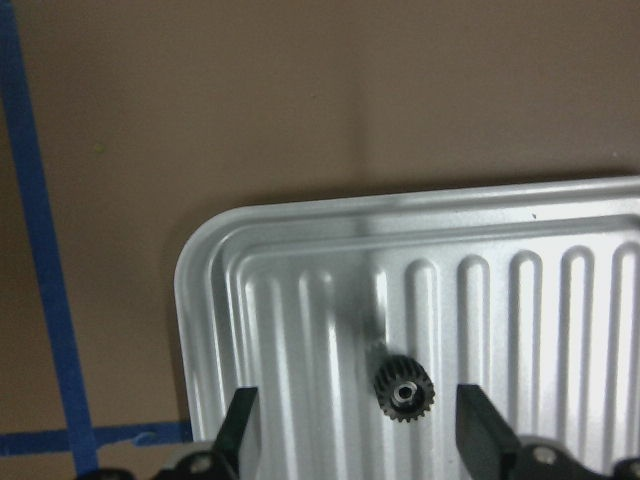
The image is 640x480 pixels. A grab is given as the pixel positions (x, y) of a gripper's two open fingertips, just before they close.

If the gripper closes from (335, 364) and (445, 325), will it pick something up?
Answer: No

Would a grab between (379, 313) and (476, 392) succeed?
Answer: No

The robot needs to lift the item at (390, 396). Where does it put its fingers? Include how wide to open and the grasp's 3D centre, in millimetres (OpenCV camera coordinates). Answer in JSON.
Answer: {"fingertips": [[348, 405], [454, 362]], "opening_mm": 44, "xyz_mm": [31, 56, 180]}

